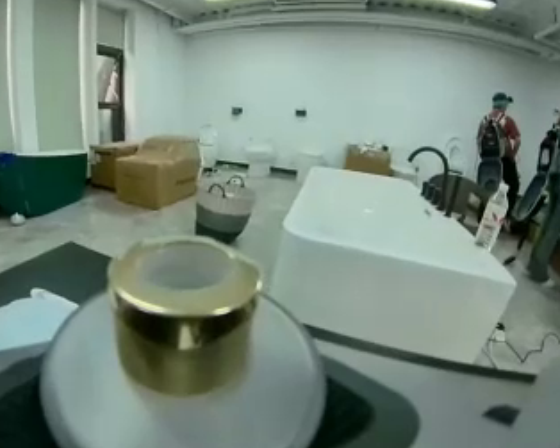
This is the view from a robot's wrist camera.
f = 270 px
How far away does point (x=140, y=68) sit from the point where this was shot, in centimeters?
It's about 325.7 centimeters away.
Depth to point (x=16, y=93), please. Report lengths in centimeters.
It's 159.6 centimeters away.
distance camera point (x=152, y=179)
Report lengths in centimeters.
The depth is 221.2 centimeters.
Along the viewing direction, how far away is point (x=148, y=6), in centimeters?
Its depth is about 308.4 centimeters.
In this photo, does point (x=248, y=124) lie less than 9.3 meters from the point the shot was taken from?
yes
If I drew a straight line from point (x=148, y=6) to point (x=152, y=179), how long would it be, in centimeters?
My estimate is 319.4 centimeters.
